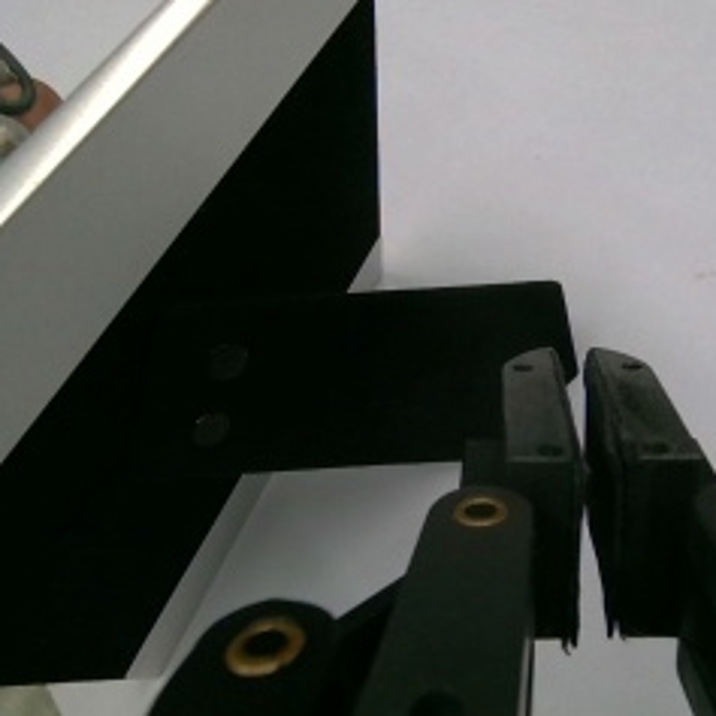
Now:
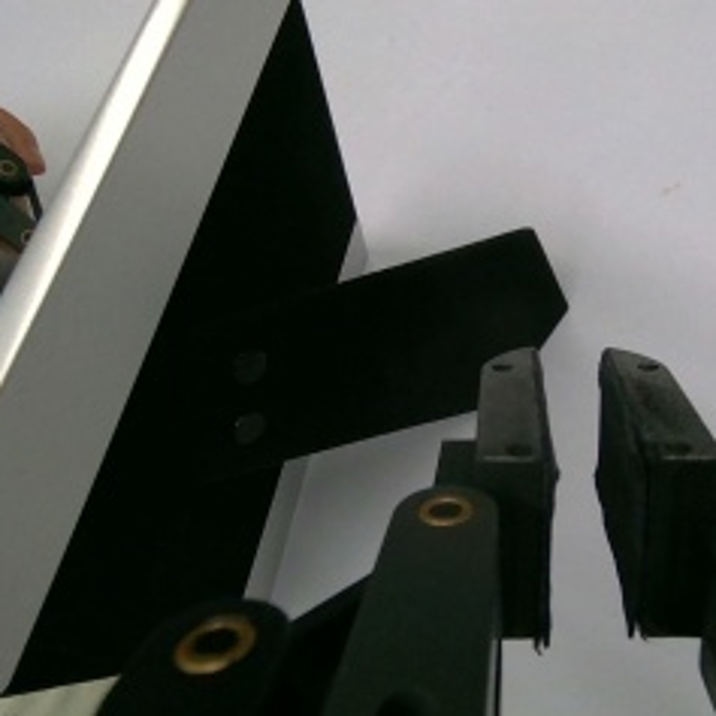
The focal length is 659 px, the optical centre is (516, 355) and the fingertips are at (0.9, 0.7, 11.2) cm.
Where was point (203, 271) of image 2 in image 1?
[199, 248]
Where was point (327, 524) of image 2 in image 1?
[276, 550]
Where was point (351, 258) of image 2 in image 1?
[365, 274]
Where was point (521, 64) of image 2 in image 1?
[578, 123]
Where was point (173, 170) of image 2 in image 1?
[193, 128]
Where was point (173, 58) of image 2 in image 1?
[221, 10]
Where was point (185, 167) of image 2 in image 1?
[208, 130]
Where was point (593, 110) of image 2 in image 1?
[642, 181]
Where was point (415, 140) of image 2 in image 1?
[456, 173]
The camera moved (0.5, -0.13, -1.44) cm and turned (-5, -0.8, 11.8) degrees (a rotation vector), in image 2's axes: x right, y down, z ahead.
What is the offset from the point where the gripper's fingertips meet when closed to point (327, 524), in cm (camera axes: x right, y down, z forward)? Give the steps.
In image 1: (276, 550)
Lens distortion: small
Corrected for the turn = (276, 550) rotated by (5, 0.8, -11.8) degrees = (330, 531)
Parallax in y = 531 - 524 = 7 px, too small to triangulate
Depth ≈ 23.5 cm
Right of the camera = (x - centre x) · depth / focal length = (327 - 516) · 23.5 / 659 = -6.7 cm
Down from the camera = (y - centre y) · depth / focal length = (524 - 355) · 23.5 / 659 = 6.0 cm
From the fingertips = (right, down, depth) - fingertips = (-6.7, 6.0, 23.5) - (0.9, 0.7, 11.2) = (-7.6, 5.3, 12.3) cm
Between the fingers? no
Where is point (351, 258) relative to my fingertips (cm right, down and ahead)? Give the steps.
In image 1: (365, 274)
Lens distortion: small
Corrected for the turn = (365, 274) rotated by (5, 0.8, -11.8) degrees = (353, 248)
Parallax in y = 248 - 258 = -10 px
Pixels from centre = 248 - 355 = -107 px
Depth = (focal length · move down - pixels from centre · move ahead) / parallax = (659 · (-0.13) - (-107) · (-1.44)) / (-10) = (-85.67 - 154.08) / (-10) = -239.75 / (-10) = 24.0 cm
Right of the camera = (x - centre x) · depth / focal length = (351 - 516) · 24.0 / 659 = -6.0 cm
Down from the camera = (y - centre y) · depth / focal length = (258 - 355) · 24.0 / 659 = -3.5 cm
From the fingertips = (right, down, depth) - fingertips = (-6.0, -3.5, 24.0) - (0.9, 0.7, 11.2) = (-6.9, -4.2, 12.8) cm
Between the fingers? no
